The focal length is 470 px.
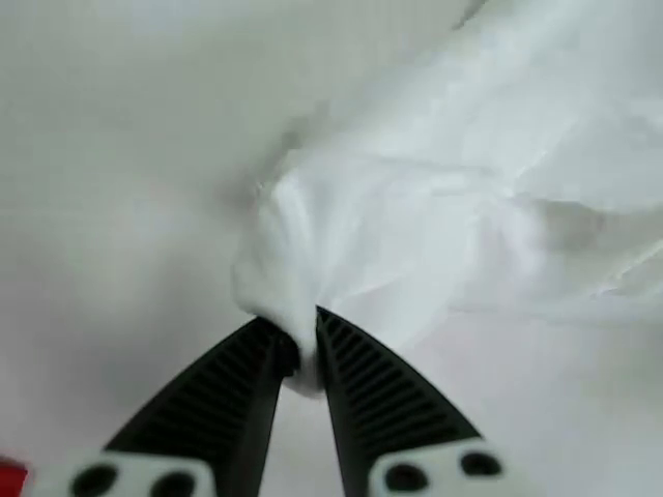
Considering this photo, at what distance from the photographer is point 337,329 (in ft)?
0.401

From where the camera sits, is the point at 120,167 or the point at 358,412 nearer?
the point at 358,412

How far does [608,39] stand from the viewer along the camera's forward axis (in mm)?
174

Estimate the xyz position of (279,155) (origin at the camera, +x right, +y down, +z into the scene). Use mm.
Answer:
(-21, -39, 194)

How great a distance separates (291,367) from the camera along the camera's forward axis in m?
0.122

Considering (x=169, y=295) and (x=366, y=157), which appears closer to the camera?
(x=366, y=157)

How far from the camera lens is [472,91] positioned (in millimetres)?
170

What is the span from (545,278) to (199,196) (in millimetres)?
148

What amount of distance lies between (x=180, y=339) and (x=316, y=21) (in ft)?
0.496

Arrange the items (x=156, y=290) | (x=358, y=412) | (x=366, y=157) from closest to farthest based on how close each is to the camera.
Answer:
(x=358, y=412), (x=366, y=157), (x=156, y=290)

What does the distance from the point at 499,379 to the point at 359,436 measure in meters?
0.156

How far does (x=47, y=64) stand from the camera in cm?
18.9

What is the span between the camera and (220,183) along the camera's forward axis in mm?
199

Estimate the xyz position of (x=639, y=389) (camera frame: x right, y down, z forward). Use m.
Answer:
(0.144, 0.066, 0.218)

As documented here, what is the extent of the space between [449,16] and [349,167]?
0.070 meters

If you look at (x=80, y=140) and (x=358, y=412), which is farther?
(x=80, y=140)

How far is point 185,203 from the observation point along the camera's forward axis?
0.202 m

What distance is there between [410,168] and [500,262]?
5.5 cm

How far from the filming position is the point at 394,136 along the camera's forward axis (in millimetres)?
169

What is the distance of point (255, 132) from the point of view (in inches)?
7.55

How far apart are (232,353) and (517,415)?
0.172 meters

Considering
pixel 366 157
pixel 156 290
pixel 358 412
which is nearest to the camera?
pixel 358 412

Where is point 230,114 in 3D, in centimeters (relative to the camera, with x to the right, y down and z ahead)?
(-4.1, -5.5, 19.0)
